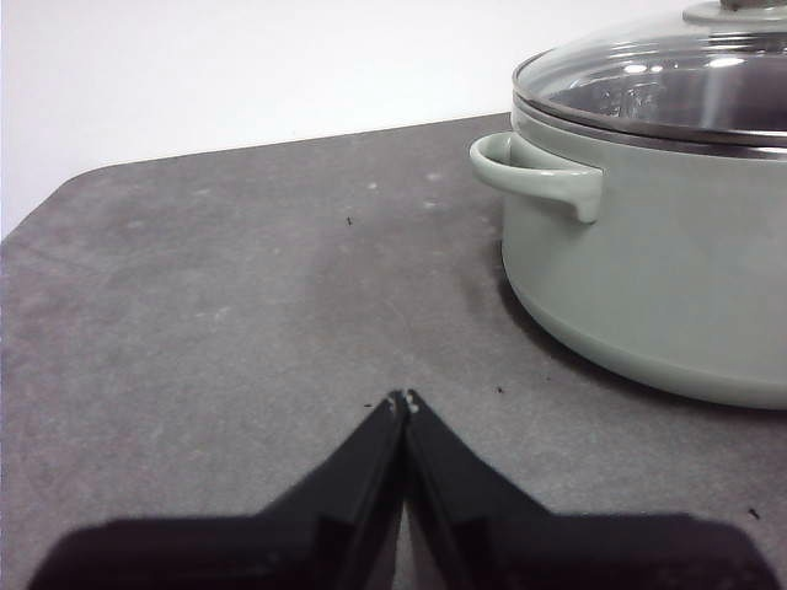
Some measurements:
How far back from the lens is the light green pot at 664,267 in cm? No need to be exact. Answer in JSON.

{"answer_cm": 24}

